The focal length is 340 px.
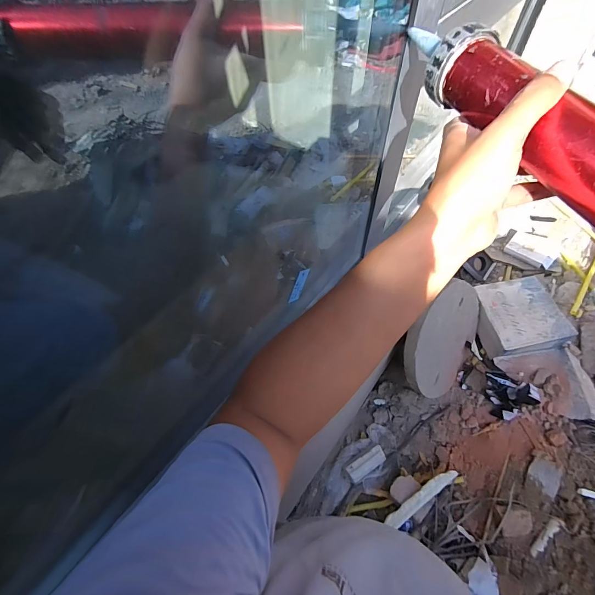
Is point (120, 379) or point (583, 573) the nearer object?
point (120, 379)

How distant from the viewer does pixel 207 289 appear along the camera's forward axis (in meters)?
1.916

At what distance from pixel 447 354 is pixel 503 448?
44.4cm

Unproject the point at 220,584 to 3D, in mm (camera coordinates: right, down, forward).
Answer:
(-41, 155, 181)

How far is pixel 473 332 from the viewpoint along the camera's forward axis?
148.8cm

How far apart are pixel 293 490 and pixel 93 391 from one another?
100.3 centimetres

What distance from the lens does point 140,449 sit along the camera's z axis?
0.547 m

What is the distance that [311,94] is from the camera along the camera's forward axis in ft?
7.848

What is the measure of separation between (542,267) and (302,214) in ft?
4.119

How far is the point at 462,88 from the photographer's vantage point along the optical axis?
286 millimetres

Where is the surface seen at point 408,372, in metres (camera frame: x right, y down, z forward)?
(0.418, 0.285, 1.271)

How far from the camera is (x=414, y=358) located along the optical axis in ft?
4.028

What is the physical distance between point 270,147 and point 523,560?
2477mm

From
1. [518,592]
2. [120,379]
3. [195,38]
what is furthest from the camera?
[518,592]

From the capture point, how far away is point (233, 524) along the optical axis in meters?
0.211

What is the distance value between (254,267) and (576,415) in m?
1.560

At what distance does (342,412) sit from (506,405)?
26.20 inches

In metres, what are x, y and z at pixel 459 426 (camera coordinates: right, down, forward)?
(0.685, 0.546, 1.422)

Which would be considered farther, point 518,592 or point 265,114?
point 265,114

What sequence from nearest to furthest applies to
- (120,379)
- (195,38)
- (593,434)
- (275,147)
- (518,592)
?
(195,38) < (120,379) < (518,592) < (593,434) < (275,147)

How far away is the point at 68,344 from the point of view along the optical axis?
69.11 inches

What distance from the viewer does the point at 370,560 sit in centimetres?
32.1

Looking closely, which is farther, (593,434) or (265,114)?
(265,114)
